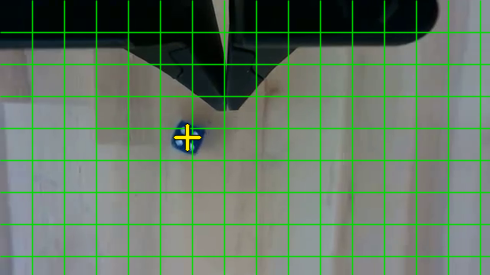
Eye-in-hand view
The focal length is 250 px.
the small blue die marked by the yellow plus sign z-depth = 12.3 cm
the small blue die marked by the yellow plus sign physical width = 1.5 cm
